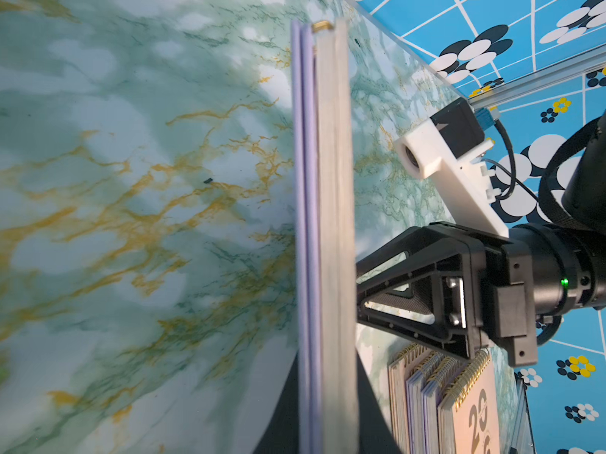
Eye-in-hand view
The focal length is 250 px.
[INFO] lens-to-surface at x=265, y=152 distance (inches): 6.9
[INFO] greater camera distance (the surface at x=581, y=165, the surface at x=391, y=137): surface at x=391, y=137
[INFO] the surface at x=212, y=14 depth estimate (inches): 6.2
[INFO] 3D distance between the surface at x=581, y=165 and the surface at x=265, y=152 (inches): 8.1
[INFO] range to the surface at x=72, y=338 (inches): 4.3
